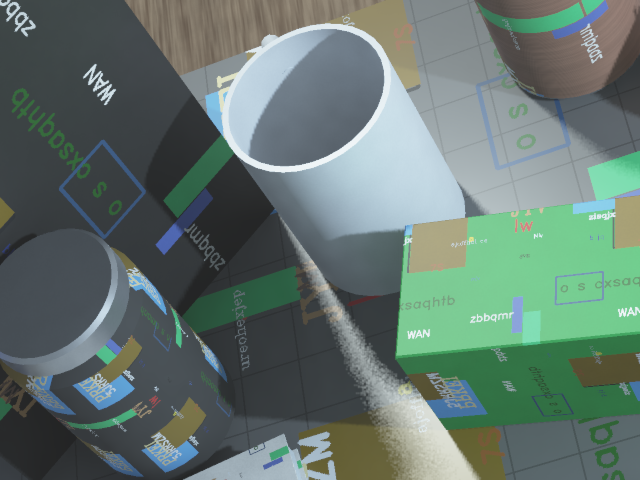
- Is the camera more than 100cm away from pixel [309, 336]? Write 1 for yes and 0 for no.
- 0
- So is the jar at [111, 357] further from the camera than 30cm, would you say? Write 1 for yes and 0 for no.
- 1
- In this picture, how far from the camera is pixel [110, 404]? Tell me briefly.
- The camera sees pixel [110, 404] at a depth of 74.7cm.
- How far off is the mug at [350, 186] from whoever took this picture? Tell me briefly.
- The mug at [350, 186] sits 75.4cm from the camera.
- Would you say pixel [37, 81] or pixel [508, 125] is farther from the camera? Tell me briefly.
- Between pixel [37, 81] and pixel [508, 125], the more distant from the lens is pixel [508, 125].
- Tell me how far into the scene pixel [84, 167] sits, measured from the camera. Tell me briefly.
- In camera coordinates, pixel [84, 167] has a depth of 77.1cm.
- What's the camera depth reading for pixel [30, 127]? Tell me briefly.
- The estimated depth of pixel [30, 127] from the camera is 73.8cm.
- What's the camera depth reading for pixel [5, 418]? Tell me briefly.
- Relative to the camera, pixel [5, 418] sits at a depth of 80.6cm.
